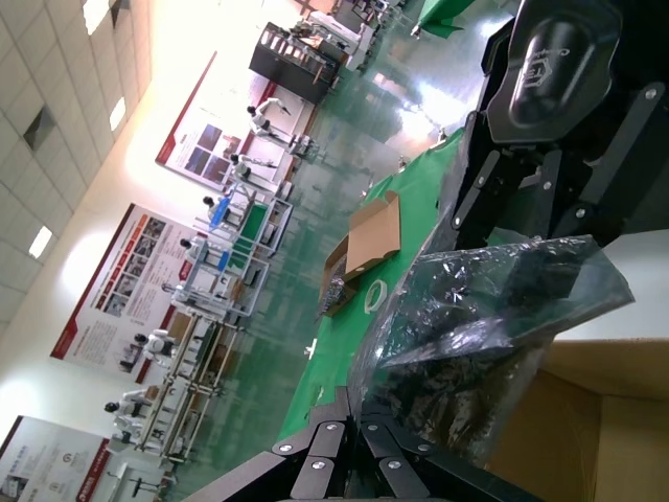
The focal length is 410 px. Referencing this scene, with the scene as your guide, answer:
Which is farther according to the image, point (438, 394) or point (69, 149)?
point (69, 149)

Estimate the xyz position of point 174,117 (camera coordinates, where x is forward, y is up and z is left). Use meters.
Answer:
(7.277, 2.346, 2.811)

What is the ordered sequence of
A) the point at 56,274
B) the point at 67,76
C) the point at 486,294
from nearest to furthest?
the point at 486,294 < the point at 67,76 < the point at 56,274

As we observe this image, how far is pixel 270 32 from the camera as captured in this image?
7.071 meters

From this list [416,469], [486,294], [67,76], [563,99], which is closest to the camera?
[416,469]

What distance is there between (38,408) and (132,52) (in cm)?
557.9

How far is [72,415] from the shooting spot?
6181mm

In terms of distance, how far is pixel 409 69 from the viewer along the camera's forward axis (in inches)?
170.17

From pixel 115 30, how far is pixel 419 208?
20.946 ft

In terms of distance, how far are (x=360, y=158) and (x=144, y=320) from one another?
14.480ft

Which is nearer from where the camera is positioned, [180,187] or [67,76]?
[67,76]

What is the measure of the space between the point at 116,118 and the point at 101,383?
4.249 metres

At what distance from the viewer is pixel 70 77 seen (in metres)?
5.013

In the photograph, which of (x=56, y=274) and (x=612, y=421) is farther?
(x=56, y=274)

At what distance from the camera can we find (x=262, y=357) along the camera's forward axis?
15.850 ft

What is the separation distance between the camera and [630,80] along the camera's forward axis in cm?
19.5

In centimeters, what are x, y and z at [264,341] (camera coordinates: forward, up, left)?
(501.0, -112.4, 81.4)

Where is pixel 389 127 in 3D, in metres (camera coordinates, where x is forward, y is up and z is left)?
(4.109, 1.224, -0.578)

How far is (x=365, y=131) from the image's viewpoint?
4.803 m

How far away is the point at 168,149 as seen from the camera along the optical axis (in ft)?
23.506

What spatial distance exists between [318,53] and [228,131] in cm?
208.1

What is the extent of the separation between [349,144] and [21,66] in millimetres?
3583

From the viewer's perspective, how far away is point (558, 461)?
1.229ft
